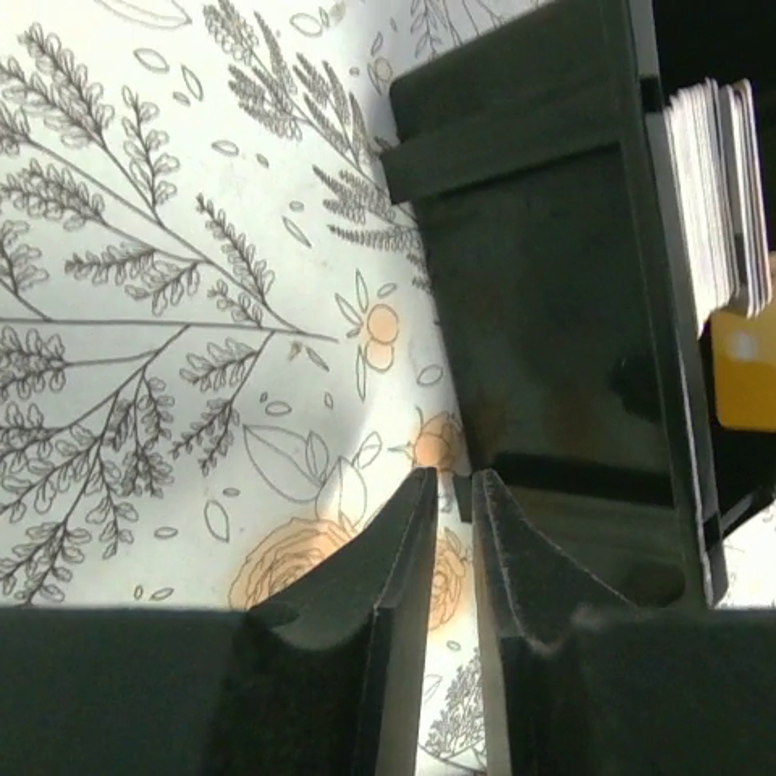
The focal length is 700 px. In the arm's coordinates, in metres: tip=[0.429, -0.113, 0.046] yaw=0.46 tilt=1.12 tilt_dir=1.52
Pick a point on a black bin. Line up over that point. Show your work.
Black bin: pixel (526, 165)
Where the gripper would land: (347, 471)
Offset right in the picture ≈ 0.010 m
Offset up in the picture ≈ 0.069 m
Picture right, in the arm's axes = (cos(yaw), sin(yaw)) = (cos(0.46), sin(0.46)) = (0.896, 0.444)
Picture up, in the arm's axes = (-sin(yaw), cos(yaw)) = (-0.444, 0.896)
Move = offset right * picture right + offset up * picture up = 0.010 * (0.896, 0.444) + 0.069 * (-0.444, 0.896) = (-0.022, 0.066) m
New position = tip + move = (0.429, -0.113) + (-0.022, 0.066) = (0.407, -0.047) m
Length of the move = sqrt((-0.022)^2 + 0.066^2) = 0.070 m
Lined up before moving (within 0.02 m)? 0.070 >= 0.02, so no
